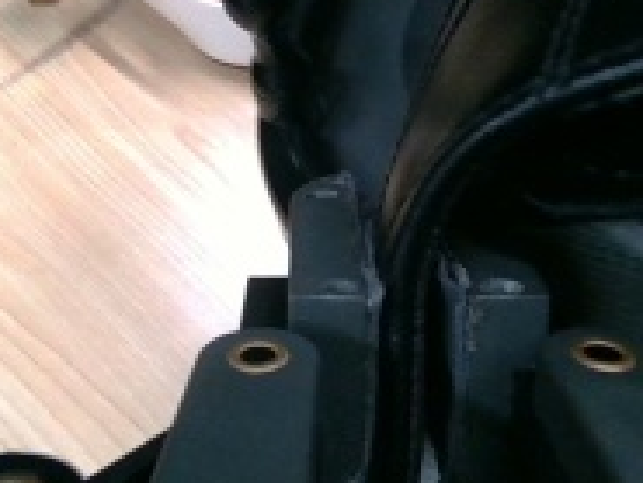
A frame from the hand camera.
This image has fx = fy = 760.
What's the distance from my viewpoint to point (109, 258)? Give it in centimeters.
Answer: About 30.7cm.
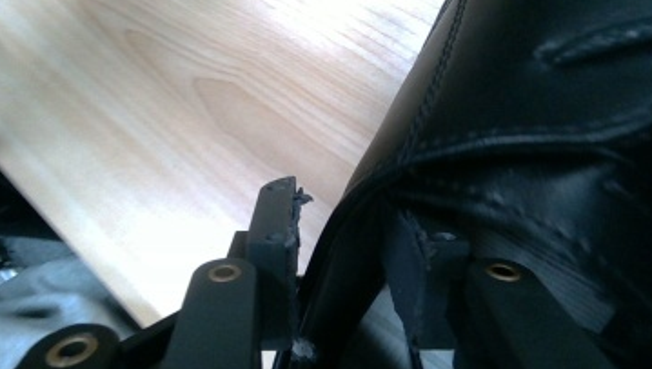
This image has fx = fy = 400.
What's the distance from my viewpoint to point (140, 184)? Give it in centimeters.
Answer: About 21.4cm.
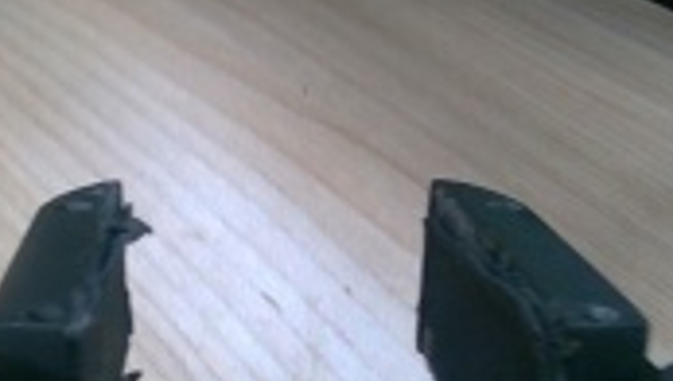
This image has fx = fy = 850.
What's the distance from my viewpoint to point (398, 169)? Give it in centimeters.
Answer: About 20.9cm.
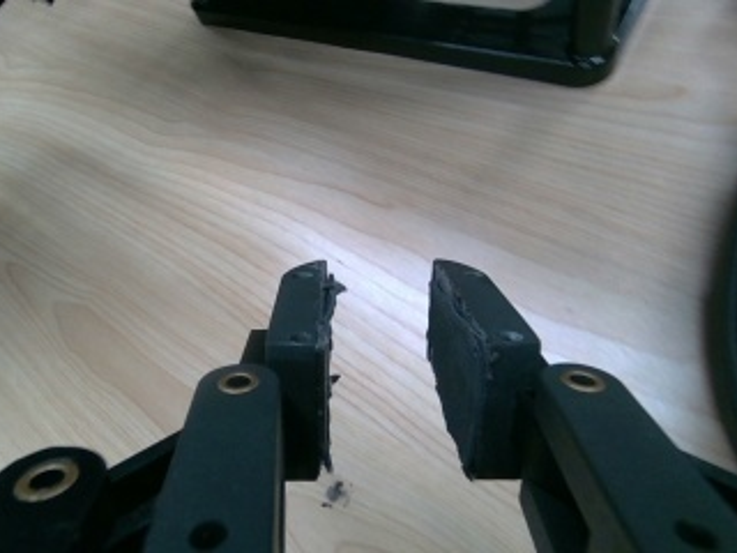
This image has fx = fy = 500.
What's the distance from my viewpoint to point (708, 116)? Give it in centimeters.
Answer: About 20.5cm.
